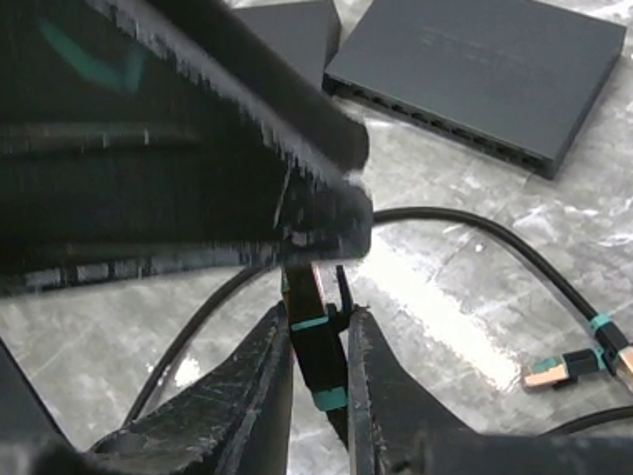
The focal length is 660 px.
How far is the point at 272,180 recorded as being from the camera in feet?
0.373

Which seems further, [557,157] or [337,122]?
[557,157]

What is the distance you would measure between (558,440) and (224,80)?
0.088m

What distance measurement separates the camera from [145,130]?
0.361ft

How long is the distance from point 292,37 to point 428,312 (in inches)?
8.20

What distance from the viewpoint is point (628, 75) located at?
1.296 feet

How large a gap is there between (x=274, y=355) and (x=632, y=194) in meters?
0.317

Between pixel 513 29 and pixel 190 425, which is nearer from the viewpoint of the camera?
pixel 190 425

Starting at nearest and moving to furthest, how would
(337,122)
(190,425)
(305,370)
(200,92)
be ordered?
1. (190,425)
2. (200,92)
3. (305,370)
4. (337,122)

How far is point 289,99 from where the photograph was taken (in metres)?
0.172

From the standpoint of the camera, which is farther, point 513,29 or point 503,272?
point 513,29

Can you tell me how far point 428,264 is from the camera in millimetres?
383

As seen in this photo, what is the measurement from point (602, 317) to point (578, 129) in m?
0.115

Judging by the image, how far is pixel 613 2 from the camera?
0.418 m

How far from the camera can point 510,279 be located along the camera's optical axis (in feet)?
1.199

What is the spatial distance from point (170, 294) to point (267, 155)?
1.068 ft

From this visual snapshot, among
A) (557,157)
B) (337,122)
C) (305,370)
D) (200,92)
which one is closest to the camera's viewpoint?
(200,92)

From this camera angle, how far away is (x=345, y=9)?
47.7cm

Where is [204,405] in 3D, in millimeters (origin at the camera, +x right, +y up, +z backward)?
(-15, -23, -90)

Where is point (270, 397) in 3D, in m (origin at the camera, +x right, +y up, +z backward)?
(-0.007, -0.024, -0.097)

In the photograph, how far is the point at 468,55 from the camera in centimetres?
40.1

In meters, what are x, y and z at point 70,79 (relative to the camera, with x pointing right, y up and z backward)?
(-0.039, 0.025, -0.107)

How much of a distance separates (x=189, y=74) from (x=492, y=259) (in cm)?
29.6
